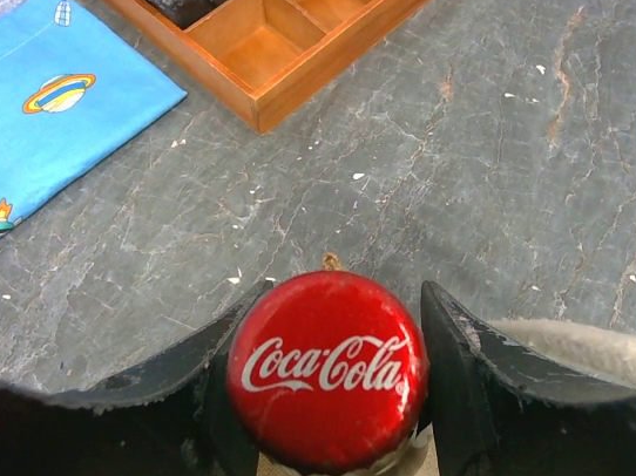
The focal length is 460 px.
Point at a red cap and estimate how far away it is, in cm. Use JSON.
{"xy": [326, 374], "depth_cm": 8.5}
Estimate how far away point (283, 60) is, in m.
0.403
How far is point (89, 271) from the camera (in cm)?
32.9
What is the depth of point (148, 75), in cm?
38.4
